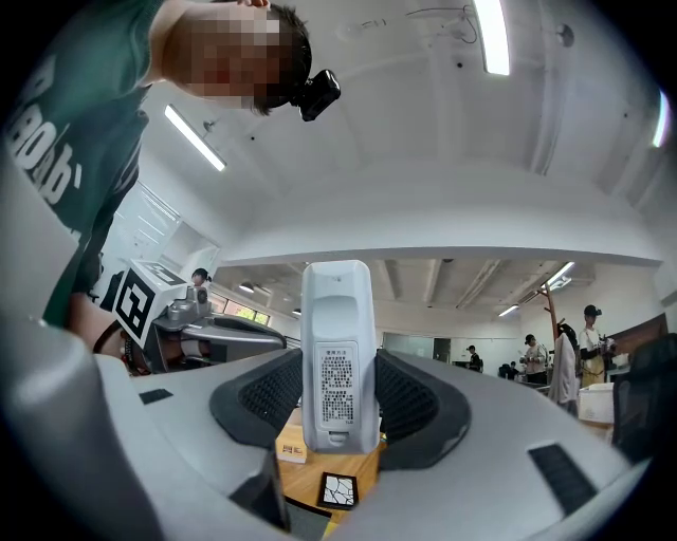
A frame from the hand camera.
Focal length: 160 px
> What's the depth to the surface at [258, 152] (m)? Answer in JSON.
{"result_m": 2.19}
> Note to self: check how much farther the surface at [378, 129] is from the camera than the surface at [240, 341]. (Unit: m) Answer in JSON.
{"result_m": 1.62}
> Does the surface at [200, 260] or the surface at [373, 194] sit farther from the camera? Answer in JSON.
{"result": "surface at [200, 260]"}
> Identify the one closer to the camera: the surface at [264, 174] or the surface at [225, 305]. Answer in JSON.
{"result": "surface at [264, 174]"}
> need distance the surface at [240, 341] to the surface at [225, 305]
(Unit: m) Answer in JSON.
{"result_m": 6.85}
